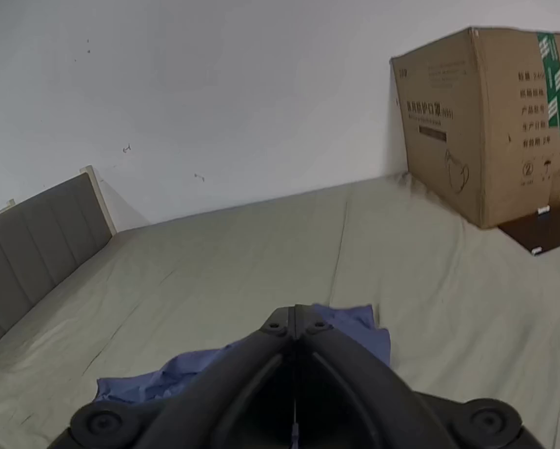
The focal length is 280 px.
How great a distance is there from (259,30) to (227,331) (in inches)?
42.07

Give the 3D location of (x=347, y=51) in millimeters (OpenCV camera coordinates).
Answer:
(269, -690, 942)

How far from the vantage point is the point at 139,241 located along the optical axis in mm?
1111

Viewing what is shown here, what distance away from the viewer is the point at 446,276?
0.50 metres

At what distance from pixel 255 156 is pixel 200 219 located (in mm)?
364

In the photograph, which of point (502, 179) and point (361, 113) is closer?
point (502, 179)

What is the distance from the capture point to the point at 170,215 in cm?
130.3

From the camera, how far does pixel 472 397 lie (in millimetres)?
268

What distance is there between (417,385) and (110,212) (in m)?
1.51

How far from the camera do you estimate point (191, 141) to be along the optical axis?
45.01 inches

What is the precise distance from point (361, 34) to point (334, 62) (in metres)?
0.17

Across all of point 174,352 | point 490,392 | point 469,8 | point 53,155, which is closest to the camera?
point 490,392

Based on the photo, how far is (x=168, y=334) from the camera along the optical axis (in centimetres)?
54.3

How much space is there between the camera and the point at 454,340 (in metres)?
0.36

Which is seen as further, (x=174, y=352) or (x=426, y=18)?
(x=426, y=18)

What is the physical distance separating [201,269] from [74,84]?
120.2 centimetres

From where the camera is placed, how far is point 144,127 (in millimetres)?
1126

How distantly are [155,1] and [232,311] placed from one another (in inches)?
50.32

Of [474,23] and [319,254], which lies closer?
[319,254]

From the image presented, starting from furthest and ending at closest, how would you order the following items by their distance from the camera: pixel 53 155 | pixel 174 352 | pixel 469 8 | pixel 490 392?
pixel 53 155, pixel 469 8, pixel 174 352, pixel 490 392

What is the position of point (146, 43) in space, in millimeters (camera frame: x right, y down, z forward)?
(-610, -782, 962)

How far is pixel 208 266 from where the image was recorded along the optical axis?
0.78 metres

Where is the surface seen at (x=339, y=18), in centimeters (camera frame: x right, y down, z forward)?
(23.5, -81.8, 88.3)
